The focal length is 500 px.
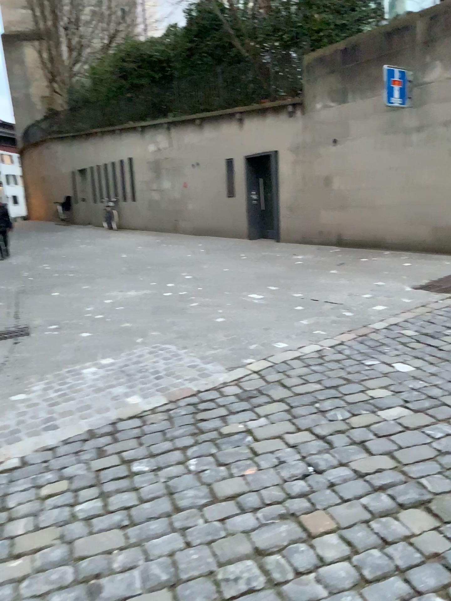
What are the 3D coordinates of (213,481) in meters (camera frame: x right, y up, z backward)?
(-0.05, -0.87, -2.32)

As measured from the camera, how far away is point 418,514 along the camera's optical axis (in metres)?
1.96

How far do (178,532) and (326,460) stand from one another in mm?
797

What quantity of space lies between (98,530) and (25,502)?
472mm

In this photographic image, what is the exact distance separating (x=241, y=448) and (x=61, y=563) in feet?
3.33

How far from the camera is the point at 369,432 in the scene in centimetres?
261

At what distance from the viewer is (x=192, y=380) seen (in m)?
3.56

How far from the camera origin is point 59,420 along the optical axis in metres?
3.14

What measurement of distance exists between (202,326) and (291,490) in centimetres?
274

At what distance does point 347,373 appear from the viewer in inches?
135

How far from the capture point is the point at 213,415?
301cm

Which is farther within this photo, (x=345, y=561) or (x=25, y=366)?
(x=25, y=366)

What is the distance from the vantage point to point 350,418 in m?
2.79

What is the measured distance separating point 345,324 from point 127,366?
1.98m

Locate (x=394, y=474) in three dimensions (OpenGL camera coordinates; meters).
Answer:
(0.76, -0.80, -2.22)

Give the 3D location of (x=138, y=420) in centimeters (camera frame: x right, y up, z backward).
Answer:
(-52, -77, -304)

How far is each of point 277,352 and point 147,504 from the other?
6.57 ft

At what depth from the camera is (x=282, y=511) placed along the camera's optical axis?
205cm

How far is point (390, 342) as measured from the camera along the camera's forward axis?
13.1ft
